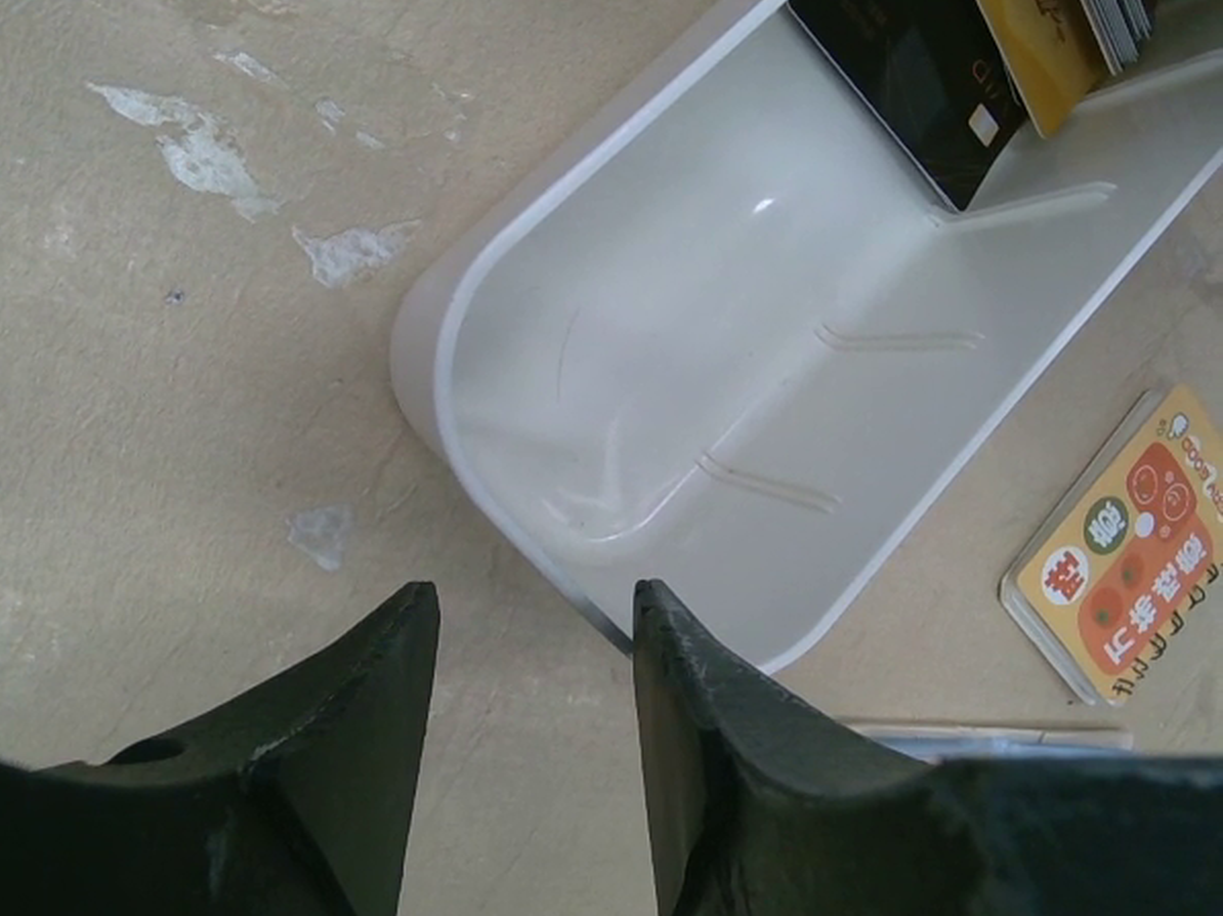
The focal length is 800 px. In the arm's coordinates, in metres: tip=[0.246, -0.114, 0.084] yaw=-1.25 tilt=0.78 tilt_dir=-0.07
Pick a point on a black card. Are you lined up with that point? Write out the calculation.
Black card: at (906, 31)
Going straight down, the gripper lands at: (451, 525)
Error right in the picture ≈ 0.131 m
Error up in the picture ≈ 0.140 m
Picture right, in the arm's axes = (cos(yaw), sin(yaw)) = (cos(-1.25), sin(-1.25)) = (0.315, -0.949)
Picture up, in the arm's axes = (-sin(yaw), cos(yaw)) = (0.949, 0.315)
Move = error right × picture right + error up × picture up = 0.131 × (0.315, -0.949) + 0.140 × (0.949, 0.315) = (0.174, -0.080) m
Goal = tip + move = (0.246, -0.114) + (0.174, -0.080) = (0.420, -0.194) m
Length of the move = √(0.174² + (-0.080)²) = 0.192 m
Lined up (within 0.02 m)? 0.192 ≥ 0.02, so no
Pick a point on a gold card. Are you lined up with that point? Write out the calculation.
Gold card: at (1029, 5)
Going straight down, the gripper lands at: (451, 525)
Error right in the picture ≈ 0.167 m
Error up in the picture ≈ 0.149 m
Picture right, in the arm's axes = (cos(yaw), sin(yaw)) = (cos(-1.25), sin(-1.25)) = (0.315, -0.949)
Picture up, in the arm's axes = (-sin(yaw), cos(yaw)) = (0.949, 0.315)
Move = error right × picture right + error up × picture up = 0.167 × (0.315, -0.949) + 0.149 × (0.949, 0.315) = (0.194, -0.112) m
Goal = tip + move = (0.246, -0.114) + (0.194, -0.112) = (0.440, -0.226) m
Length of the move = √(0.194² + (-0.112)²) = 0.224 m
Lined up (within 0.02 m)? 0.224 ≥ 0.02, so no
